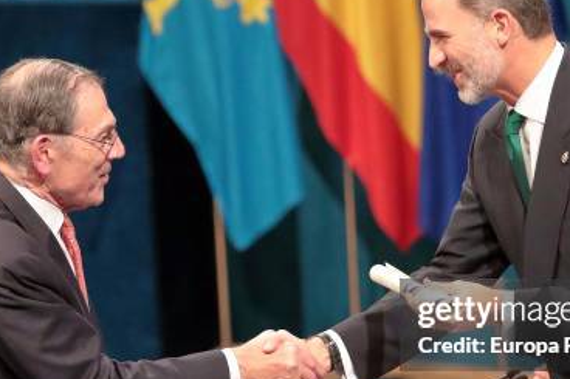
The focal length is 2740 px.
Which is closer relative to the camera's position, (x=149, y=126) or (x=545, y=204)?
(x=545, y=204)

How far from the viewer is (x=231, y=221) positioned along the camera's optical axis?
14.0m

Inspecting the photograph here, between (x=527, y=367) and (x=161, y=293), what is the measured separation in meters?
9.86

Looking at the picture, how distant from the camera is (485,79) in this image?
17.2 feet

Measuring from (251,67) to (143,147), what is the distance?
0.83 m

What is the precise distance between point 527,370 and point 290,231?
37.5 ft

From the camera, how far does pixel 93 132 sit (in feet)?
18.2

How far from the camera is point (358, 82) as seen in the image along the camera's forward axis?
13.7 m

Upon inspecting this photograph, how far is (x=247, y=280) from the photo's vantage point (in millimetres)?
16811

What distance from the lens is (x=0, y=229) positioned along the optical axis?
17.1 feet

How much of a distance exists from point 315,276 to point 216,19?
296cm

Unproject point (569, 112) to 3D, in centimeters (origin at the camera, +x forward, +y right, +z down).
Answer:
(497, 52, -14)

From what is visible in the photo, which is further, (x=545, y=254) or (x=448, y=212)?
(x=448, y=212)

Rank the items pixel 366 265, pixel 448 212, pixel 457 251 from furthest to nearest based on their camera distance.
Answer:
pixel 366 265 → pixel 448 212 → pixel 457 251

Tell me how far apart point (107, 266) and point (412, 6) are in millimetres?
2123

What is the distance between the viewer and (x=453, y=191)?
13282 millimetres

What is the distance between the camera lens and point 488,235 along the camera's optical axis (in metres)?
6.01

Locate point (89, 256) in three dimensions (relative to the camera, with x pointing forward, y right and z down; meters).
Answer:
(14.28, -1.02, 0.35)

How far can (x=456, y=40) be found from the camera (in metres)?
5.29

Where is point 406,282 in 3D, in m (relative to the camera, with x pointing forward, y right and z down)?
(5.76, 0.26, 0.20)

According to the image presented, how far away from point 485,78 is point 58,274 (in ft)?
2.94

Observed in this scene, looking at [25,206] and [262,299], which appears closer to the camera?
[25,206]

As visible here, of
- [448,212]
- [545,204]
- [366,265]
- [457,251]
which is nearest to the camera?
[545,204]
